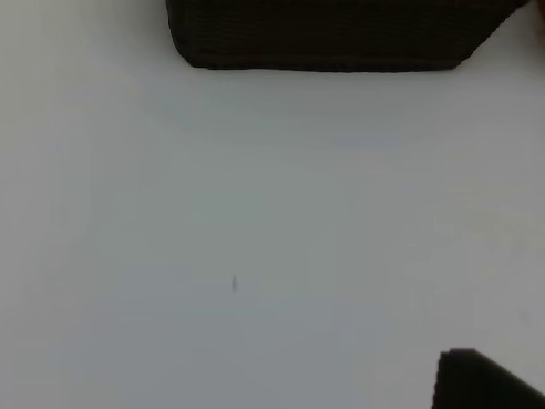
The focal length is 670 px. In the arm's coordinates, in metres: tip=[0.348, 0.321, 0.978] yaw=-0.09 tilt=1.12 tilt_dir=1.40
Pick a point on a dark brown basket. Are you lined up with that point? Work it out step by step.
Dark brown basket: at (324, 21)
Spot straight below the gripper: below the image
Offset right in the image ≈ 0.115 m
Offset up in the image ≈ 0.353 m
Image right, in the arm's axes = (cos(yaw), sin(yaw)) = (cos(-0.09), sin(-0.09)) = (0.996, -0.090)
Image up, in the arm's axes = (-sin(yaw), cos(yaw)) = (0.090, 0.996)
Move = offset right × image right + offset up × image up = 0.115 × (0.996, -0.090) + 0.353 × (0.090, 0.996) = (0.146, 0.341) m
Target = tip + move = (0.348, 0.321) + (0.146, 0.341) = (0.494, 0.662) m
Distance to move = √(0.146² + 0.341²) = 0.371 m
Lined up (within 0.02 m)? 0.371 ≥ 0.02, so no
